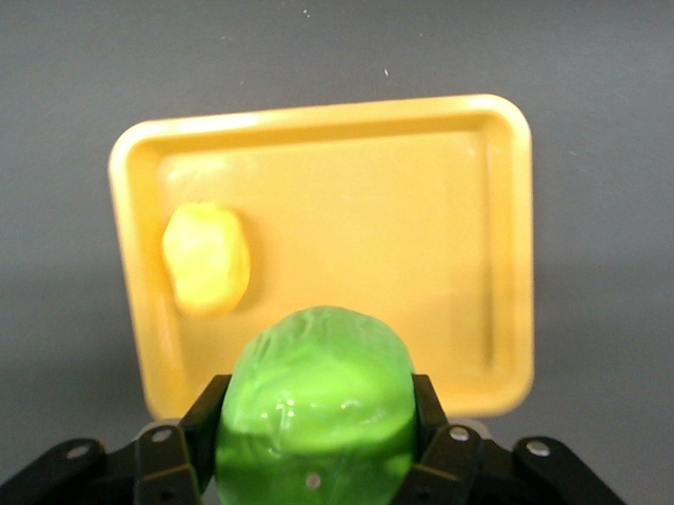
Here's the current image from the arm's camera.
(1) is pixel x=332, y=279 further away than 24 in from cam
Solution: No
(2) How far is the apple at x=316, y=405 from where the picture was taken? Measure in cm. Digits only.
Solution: 12
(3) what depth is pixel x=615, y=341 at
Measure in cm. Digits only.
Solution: 37
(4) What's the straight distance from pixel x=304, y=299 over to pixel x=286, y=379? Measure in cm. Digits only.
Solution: 24
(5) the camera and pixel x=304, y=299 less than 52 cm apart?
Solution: Yes
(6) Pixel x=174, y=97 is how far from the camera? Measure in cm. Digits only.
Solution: 34
